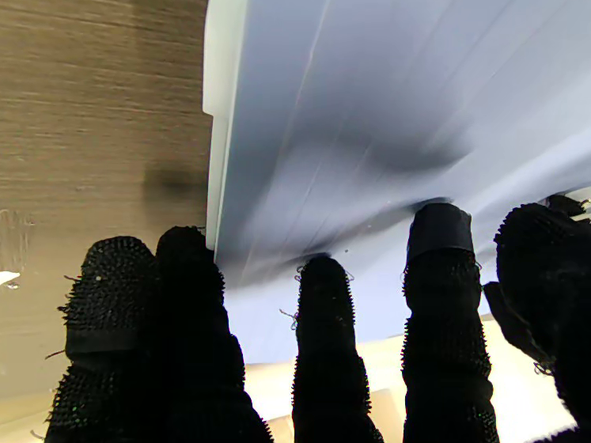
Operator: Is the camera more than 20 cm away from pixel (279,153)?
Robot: no
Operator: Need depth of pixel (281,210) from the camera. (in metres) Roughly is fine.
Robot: approx. 0.11 m
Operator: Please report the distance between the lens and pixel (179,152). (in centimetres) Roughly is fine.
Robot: approx. 12 cm
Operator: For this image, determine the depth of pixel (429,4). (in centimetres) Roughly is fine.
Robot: approx. 7 cm
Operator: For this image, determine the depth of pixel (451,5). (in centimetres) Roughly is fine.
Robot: approx. 7 cm
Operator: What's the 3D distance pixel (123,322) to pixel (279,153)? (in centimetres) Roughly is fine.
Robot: approx. 5 cm
